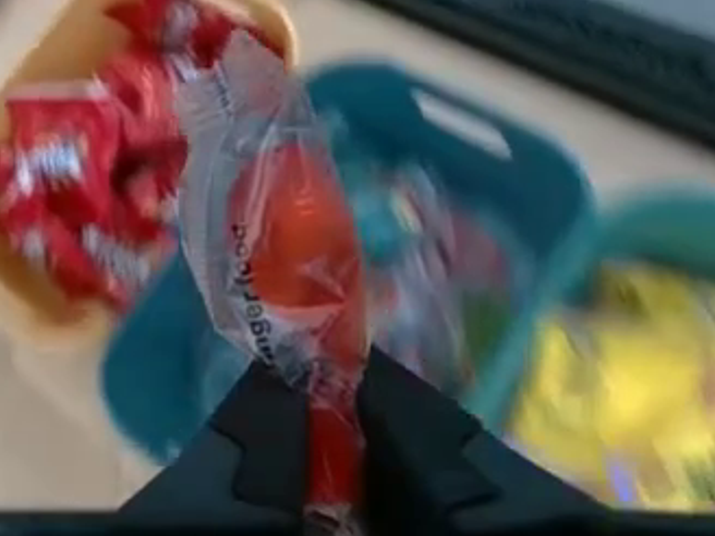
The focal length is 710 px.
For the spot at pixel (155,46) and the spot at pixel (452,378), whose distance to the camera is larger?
The spot at pixel (155,46).
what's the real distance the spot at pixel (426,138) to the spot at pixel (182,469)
306 mm.
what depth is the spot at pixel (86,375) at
385 mm.
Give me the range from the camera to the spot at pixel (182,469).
64 mm.
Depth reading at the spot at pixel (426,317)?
333 mm.
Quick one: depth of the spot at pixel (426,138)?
354 mm.
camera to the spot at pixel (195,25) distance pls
373 mm.
